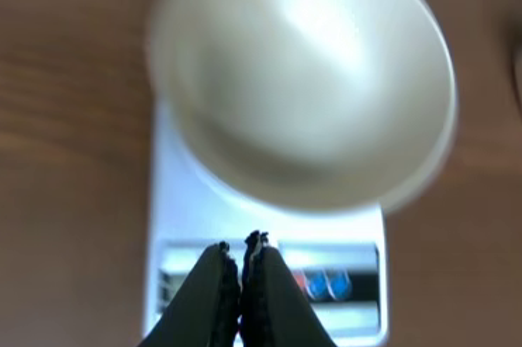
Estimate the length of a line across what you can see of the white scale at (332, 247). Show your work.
Real span ≈ 15.2 cm
Opposite edges: (151, 220), (384, 238)
Span in pixels = √((384 − 151)² + (238 − 220)²) = 234 px
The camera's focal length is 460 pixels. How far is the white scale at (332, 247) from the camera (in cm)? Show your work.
Depth = focal length × real span ÷ span in pixels = 460 × 15.2 ÷ 234 = 29.9 cm
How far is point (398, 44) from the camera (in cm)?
28.6
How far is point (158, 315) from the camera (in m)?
0.260
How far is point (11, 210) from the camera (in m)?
0.276
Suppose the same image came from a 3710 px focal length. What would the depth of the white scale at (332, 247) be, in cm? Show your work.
Depth = focal length × real span ÷ span in pixels = 3710 × 15.2 ÷ 234 = 241.0 cm
